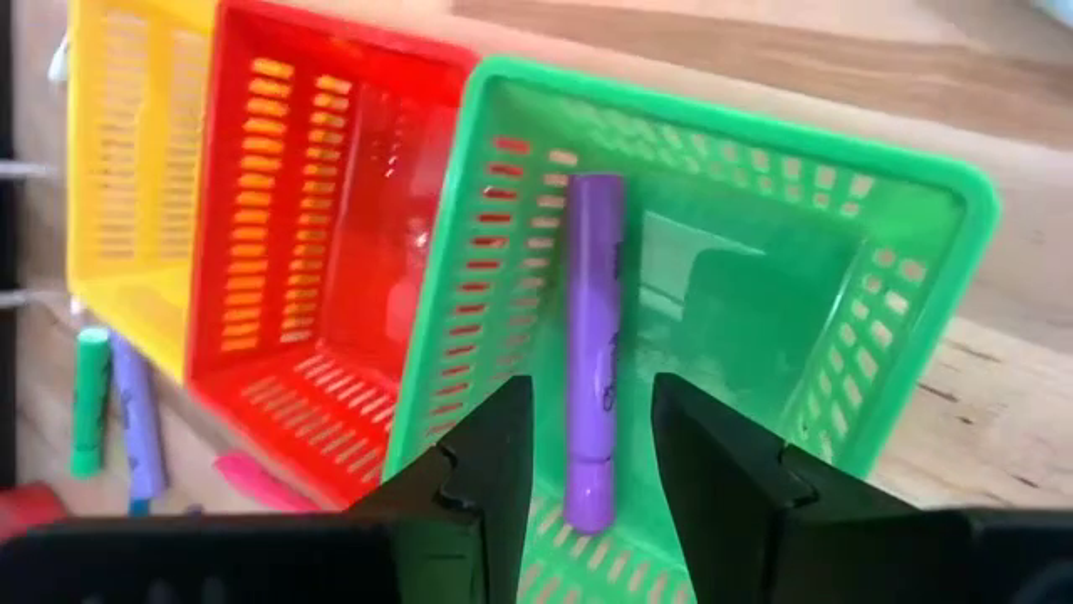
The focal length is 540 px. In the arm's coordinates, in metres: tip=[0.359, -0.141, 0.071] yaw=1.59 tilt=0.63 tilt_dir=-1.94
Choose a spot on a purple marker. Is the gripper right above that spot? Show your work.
Purple marker: pixel (594, 203)
Spot straight below the gripper: (708, 335)
Offset right in the image ≈ -0.030 m
Offset up in the image ≈ 0.040 m
Image right, in the arm's axes = (cos(yaw), sin(yaw)) = (cos(1.59), sin(1.59)) = (-0.019, 1.000)
Image up, in the arm's axes = (-sin(yaw), cos(yaw)) = (-1.000, -0.019)
Move = offset right * image right + offset up * image up = -0.030 * (-0.019, 1.000) + 0.040 * (-1.000, -0.019) = (-0.039, -0.031) m
New position = tip + move = (0.359, -0.141) + (-0.039, -0.031) = (0.320, -0.172) m
Length of the move = sqrt((-0.039)^2 + (-0.031)^2) = 0.050 m
Lined up (within 0.02 m)? 0.050 >= 0.02, so no
